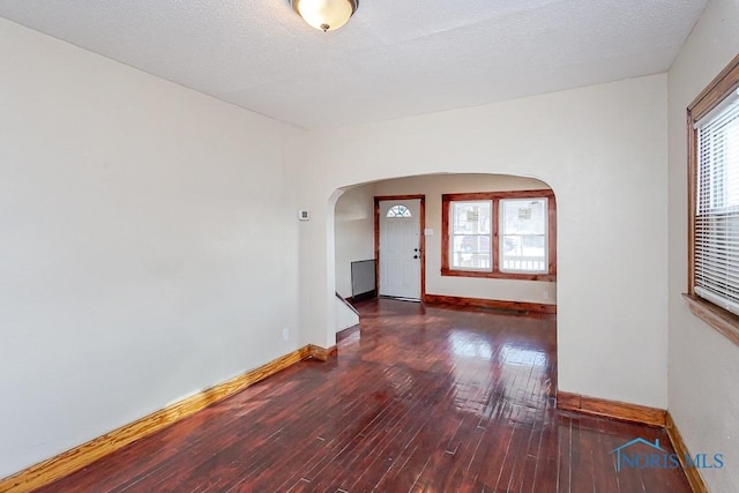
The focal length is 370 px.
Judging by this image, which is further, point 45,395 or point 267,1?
point 45,395

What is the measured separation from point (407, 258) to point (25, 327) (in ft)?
20.4

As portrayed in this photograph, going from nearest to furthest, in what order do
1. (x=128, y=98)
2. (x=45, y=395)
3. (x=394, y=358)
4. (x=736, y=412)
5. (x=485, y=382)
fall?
(x=736, y=412) → (x=45, y=395) → (x=128, y=98) → (x=485, y=382) → (x=394, y=358)

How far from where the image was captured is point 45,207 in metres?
2.17

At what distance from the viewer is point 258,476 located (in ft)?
7.23

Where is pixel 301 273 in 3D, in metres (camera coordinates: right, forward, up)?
(-0.76, 4.22, -0.30)

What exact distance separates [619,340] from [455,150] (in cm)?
201

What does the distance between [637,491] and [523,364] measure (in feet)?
6.28

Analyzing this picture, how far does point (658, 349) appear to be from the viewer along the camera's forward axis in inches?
107

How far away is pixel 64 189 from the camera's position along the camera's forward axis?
2252mm

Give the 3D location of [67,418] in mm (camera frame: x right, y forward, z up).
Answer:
(-1830, 2271, -1043)

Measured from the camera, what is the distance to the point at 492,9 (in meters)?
1.89

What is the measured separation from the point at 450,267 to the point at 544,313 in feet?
6.09

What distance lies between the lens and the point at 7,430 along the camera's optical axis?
6.66ft

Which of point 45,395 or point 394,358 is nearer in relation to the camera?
point 45,395

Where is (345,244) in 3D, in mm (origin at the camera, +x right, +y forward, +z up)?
(-448, 7090, 44)

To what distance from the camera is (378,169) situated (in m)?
3.81

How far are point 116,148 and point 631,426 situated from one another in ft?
13.4

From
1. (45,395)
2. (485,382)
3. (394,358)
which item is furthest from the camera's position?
(394,358)

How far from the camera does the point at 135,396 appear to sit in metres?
2.62

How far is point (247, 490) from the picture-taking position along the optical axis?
6.84ft

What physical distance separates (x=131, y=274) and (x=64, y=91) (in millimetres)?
1189

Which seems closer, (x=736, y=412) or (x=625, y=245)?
(x=736, y=412)
